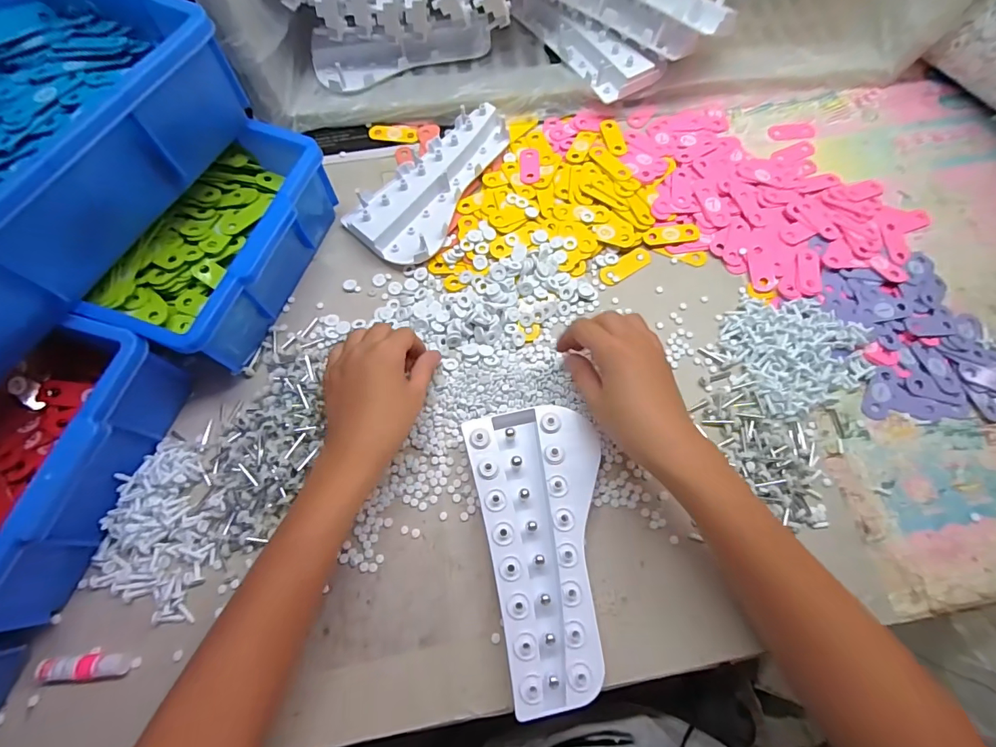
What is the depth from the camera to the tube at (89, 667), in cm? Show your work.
Opposite edges: (34, 675), (133, 660)
Physical size across the view ≈ 8.0 cm
Size in pixels = √((133 - 34)² + (675 - 660)²) = 100 px
Focal length ≈ 450 px
Distance from the camera = focal length · physical size / size in pixels = 450 · 8.0 / 100 = 36.0 cm
